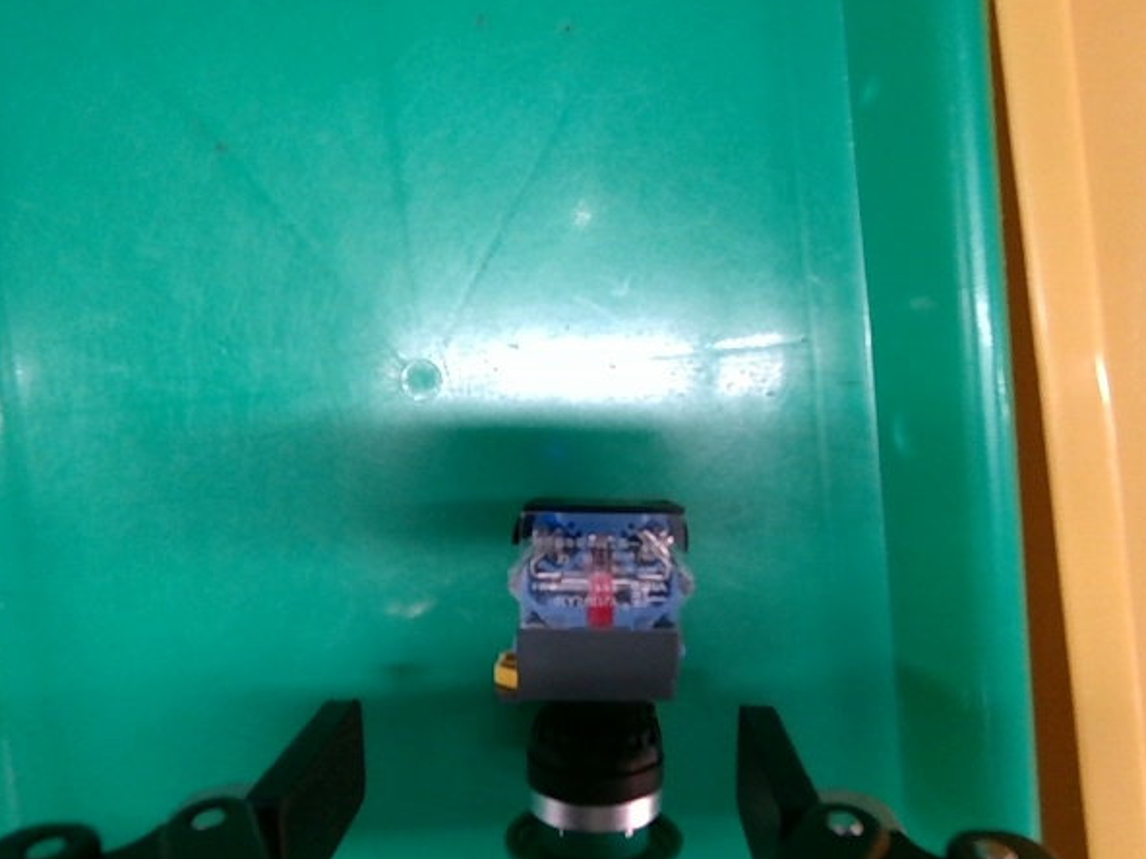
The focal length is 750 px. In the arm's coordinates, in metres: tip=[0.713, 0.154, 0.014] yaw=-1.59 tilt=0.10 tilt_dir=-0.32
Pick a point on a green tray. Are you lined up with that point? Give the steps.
Green tray: pixel (353, 275)
Where the gripper would land: (555, 734)
Error right in the picture ≈ -0.046 m
Error up in the picture ≈ 0.102 m
Picture right, in the arm's axes = (cos(yaw), sin(yaw)) = (cos(-1.59), sin(-1.59)) = (-0.019, -1.000)
Picture up, in the arm's axes = (-sin(yaw), cos(yaw)) = (1.000, -0.019)
Move = error right · picture right + error up · picture up = -0.046 · (-0.019, -1.000) + 0.102 · (1.000, -0.019) = (0.103, 0.044) m
New position = tip + move = (0.713, 0.154) + (0.103, 0.044) = (0.816, 0.198) m
Length of the move = √(0.103² + 0.044²) = 0.112 m
Lined up (within 0.02 m)? 0.112 ≥ 0.02, so no
